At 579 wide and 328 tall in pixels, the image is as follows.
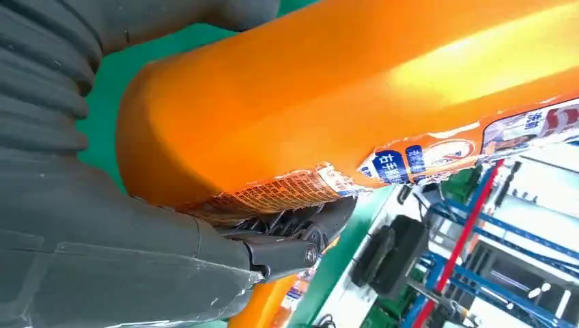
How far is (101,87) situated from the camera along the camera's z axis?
0.225 meters

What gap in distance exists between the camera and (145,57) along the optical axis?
0.787 feet

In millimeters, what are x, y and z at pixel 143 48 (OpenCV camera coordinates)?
(-118, -95, 236)

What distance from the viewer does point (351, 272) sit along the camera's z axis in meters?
0.787

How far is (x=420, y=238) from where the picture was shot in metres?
0.900

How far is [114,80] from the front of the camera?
0.230 meters

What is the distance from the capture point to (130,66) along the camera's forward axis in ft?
0.769

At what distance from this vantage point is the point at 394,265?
836mm

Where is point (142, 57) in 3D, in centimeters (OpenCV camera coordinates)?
(-12.0, -8.8, 23.8)

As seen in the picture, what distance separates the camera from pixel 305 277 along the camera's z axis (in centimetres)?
44.4

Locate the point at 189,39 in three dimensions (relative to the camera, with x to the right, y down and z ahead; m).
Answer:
(-0.089, -0.112, 0.261)

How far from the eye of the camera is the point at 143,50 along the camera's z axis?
0.777 ft
